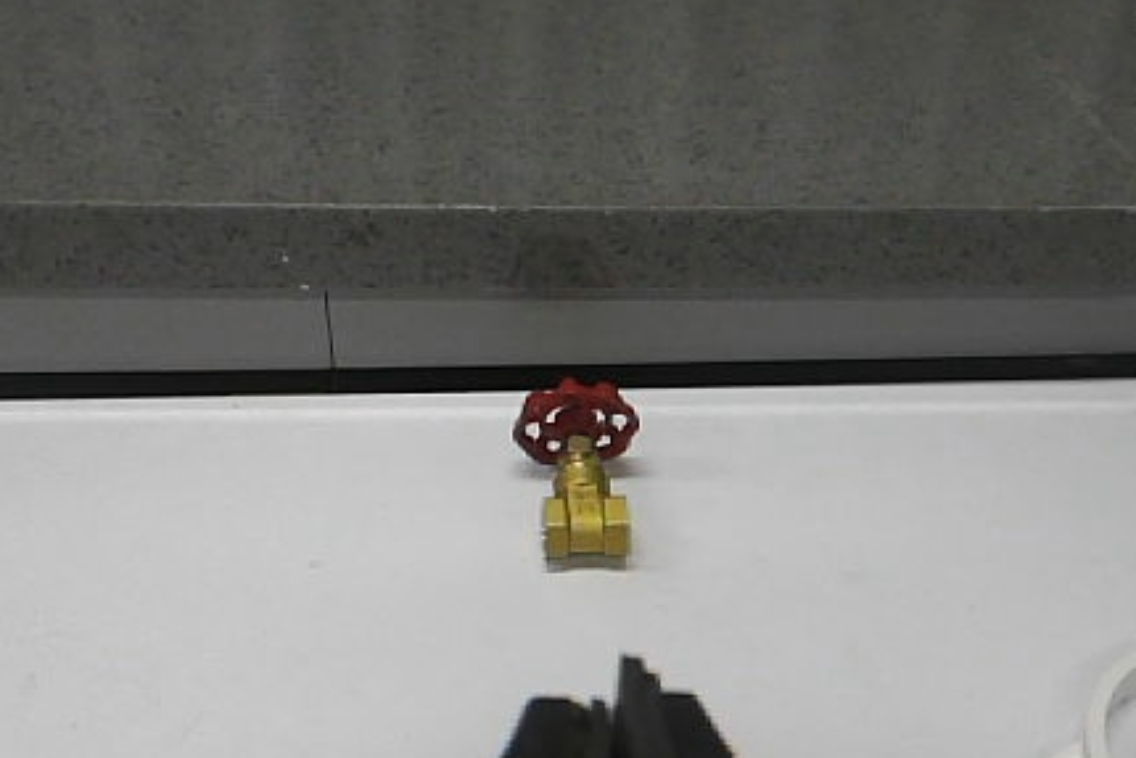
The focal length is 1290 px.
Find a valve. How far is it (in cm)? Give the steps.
Location: (571, 423)
Opposite edges: (575, 381), (575, 555)
Apparent size = 555 - 381 = 174 px
Actual size ≈ 7.1 cm
Depth = focal length · actual size / apparent size = 1290 · 7.1 / 174 = 52.6 cm
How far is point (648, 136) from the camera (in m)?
0.60
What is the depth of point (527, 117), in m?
0.61
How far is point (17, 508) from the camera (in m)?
0.53
